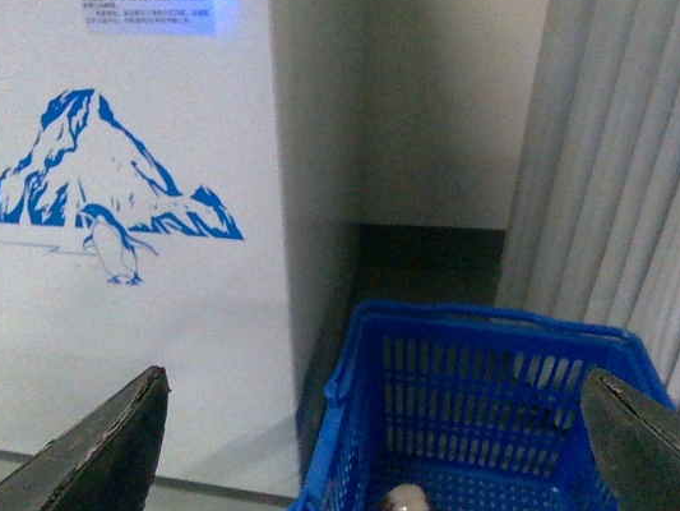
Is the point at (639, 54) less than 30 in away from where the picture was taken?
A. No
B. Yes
B
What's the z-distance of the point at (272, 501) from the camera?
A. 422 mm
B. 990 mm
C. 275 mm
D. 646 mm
D
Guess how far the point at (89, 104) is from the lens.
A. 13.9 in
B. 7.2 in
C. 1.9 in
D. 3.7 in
A
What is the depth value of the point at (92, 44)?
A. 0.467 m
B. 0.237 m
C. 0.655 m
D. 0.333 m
D
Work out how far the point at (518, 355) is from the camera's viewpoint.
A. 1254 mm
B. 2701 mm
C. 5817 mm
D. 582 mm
D
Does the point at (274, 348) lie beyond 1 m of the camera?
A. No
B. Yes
A
